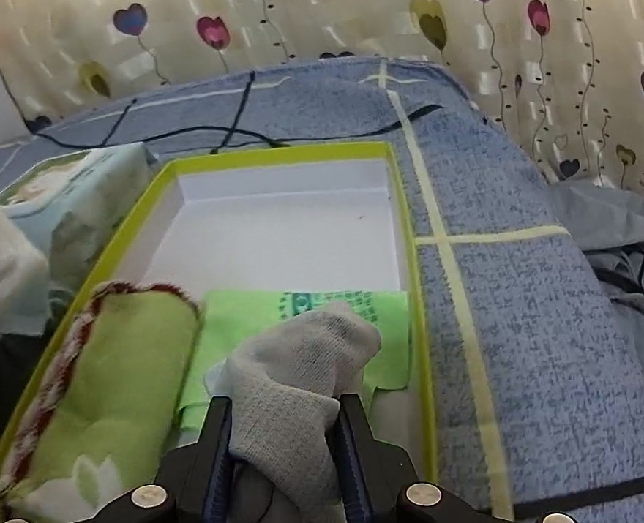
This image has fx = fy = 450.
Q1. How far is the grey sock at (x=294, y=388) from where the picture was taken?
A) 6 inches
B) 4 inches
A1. B) 4 inches

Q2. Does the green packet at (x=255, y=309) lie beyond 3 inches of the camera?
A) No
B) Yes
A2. B) Yes

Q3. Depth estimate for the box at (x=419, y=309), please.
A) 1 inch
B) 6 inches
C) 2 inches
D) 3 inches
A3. B) 6 inches

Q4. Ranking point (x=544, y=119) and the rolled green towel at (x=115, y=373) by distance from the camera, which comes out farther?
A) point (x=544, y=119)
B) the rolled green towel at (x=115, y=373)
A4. A) point (x=544, y=119)

